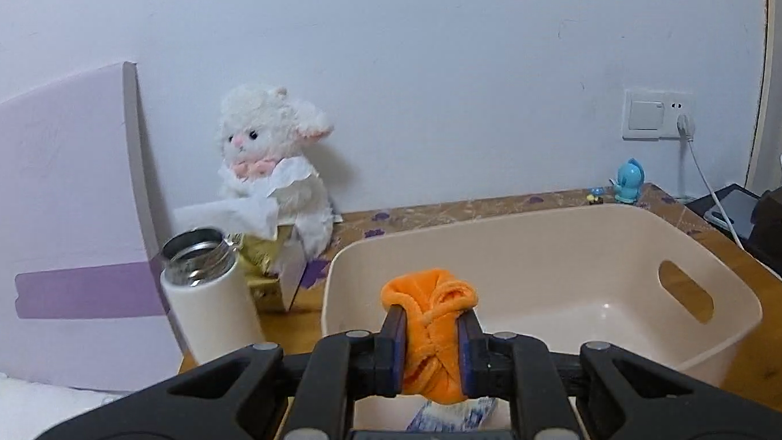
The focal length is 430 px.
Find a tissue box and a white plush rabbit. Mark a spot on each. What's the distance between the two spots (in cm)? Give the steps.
Tissue box: at (274, 264), depth ≈ 43.4 cm
White plush rabbit: at (264, 127), depth ≈ 48.9 cm
Difference across the image ≈ 16.4 cm
Depth difference = 48.9 − 43.4 = 5.5 cm
Straight-line distance = √(difference across the image² + depth difference²) = √(16.4² + 5.5²) = 17.3 cm
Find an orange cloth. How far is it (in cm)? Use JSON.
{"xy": [433, 298], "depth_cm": 14.3}
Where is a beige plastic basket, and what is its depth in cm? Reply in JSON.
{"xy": [567, 277], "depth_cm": 41.2}
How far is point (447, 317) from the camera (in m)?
0.136
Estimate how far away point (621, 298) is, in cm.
41.1
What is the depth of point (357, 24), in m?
0.552
